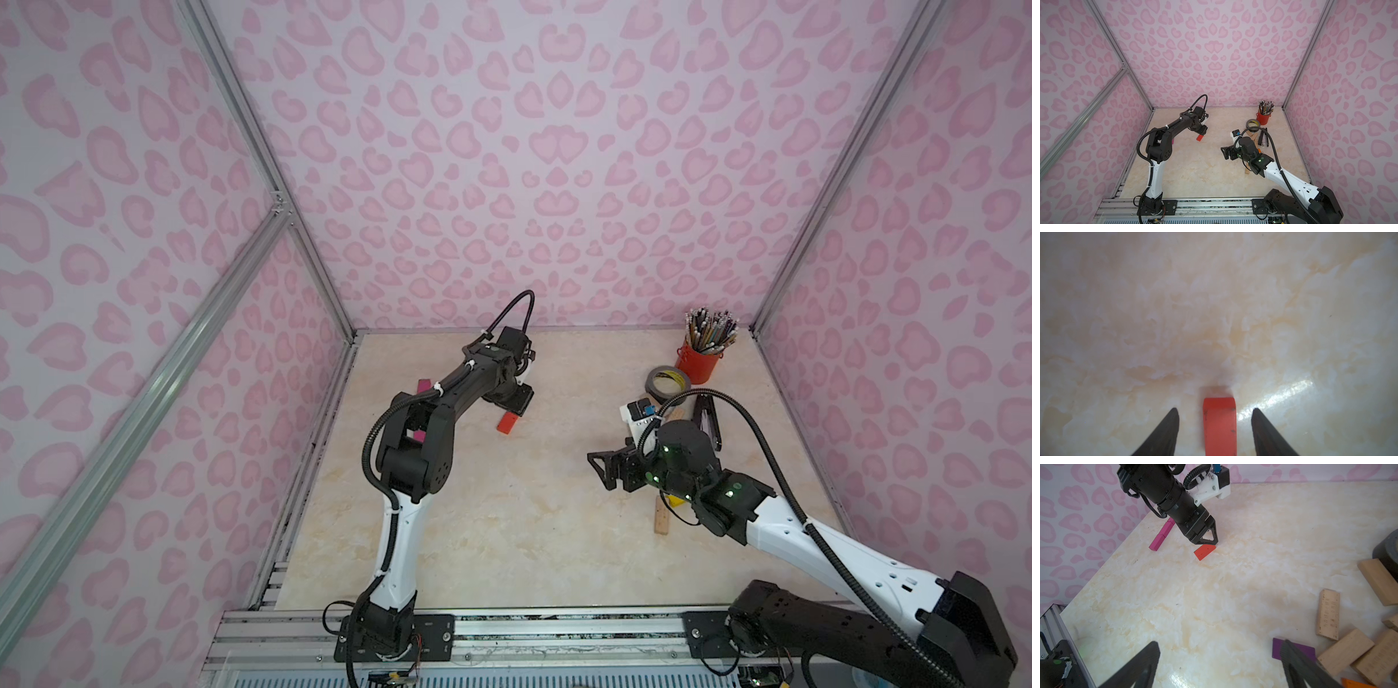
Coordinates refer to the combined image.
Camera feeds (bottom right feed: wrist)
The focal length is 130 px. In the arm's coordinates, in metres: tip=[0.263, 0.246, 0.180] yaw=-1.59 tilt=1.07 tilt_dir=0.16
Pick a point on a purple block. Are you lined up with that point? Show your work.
Purple block: pixel (1276, 648)
Going straight down, the gripper lands at: (1245, 657)
Gap right in the picture ≈ 0.054 m
Gap up in the picture ≈ 0.011 m
Picture right, in the arm's axes = (cos(yaw), sin(yaw)) = (cos(-1.59), sin(-1.59)) = (-0.019, -1.000)
Picture up, in the arm's axes = (-sin(yaw), cos(yaw)) = (1.000, -0.019)
Move = gap right * picture right + gap up * picture up = 0.054 * (-0.019, -1.000) + 0.011 * (1.000, -0.019) = (0.010, -0.054) m
Target = tip + move = (0.263, 0.246) + (0.010, -0.054) = (0.273, 0.192) m
Length of the move = sqrt(0.010^2 + (-0.054)^2) = 0.055 m
Lined up (within 0.02 m)? 0.055 >= 0.02, so no
